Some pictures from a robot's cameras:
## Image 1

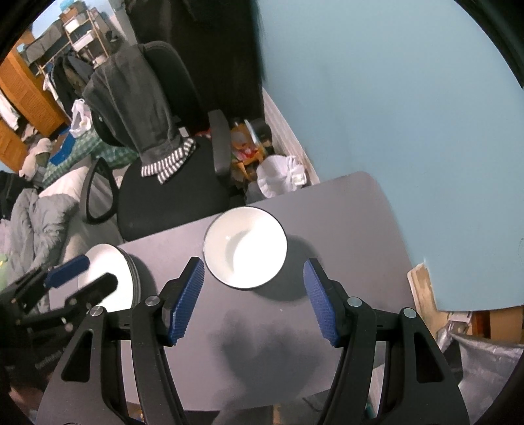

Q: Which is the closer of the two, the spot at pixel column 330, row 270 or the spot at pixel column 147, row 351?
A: The spot at pixel column 147, row 351.
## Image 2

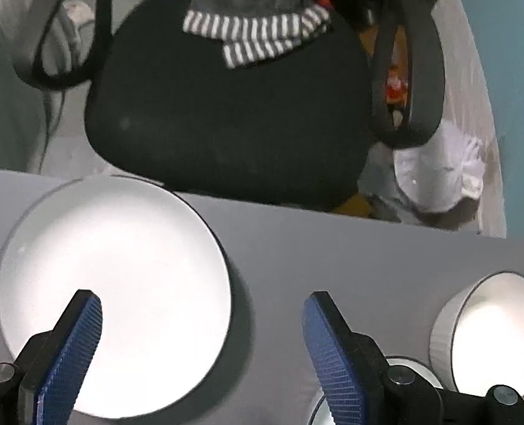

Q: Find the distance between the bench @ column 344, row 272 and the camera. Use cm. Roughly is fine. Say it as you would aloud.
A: Thirty-one centimetres.
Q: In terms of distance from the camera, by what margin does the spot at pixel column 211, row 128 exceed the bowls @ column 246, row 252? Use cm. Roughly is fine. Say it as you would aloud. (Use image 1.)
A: Twenty-three centimetres.
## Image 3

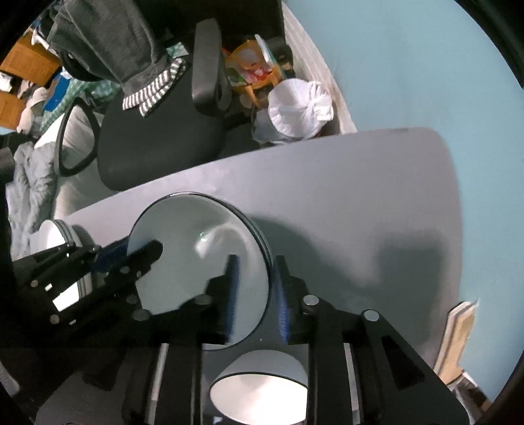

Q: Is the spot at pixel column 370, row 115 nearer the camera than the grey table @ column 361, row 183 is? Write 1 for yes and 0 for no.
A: 0
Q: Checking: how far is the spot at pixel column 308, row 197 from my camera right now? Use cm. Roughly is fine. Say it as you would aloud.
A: Nineteen centimetres.
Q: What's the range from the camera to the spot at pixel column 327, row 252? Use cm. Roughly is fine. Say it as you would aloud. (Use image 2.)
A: Thirty-one centimetres.
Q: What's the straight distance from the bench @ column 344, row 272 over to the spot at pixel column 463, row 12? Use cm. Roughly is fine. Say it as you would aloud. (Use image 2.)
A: Eighty-three centimetres.
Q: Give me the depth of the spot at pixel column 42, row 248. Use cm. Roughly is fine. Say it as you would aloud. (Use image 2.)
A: Twenty-six centimetres.
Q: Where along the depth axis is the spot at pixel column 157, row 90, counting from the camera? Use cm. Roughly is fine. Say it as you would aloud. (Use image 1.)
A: Fifty-five centimetres.
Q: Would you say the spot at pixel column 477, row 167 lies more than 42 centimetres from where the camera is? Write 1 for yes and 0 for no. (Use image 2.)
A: 1
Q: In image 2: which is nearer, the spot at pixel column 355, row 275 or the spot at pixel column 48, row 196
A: The spot at pixel column 48, row 196.
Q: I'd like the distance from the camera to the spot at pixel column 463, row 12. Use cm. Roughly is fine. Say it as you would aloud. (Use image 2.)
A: Seventy-seven centimetres.
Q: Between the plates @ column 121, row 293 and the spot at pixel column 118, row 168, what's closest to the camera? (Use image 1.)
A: The plates @ column 121, row 293.
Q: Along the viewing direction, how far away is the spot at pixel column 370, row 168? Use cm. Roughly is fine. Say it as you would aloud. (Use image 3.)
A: Seventeen centimetres.
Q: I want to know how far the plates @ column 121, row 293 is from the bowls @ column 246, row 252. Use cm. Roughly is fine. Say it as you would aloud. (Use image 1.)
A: Twenty-seven centimetres.
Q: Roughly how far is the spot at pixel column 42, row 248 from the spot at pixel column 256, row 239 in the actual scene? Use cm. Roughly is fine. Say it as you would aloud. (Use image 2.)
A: Seventeen centimetres.
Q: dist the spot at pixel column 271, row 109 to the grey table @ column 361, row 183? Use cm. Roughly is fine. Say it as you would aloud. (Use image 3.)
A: Forty-nine centimetres.
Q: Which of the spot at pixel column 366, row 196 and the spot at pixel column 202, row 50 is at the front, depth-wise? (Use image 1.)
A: The spot at pixel column 366, row 196.
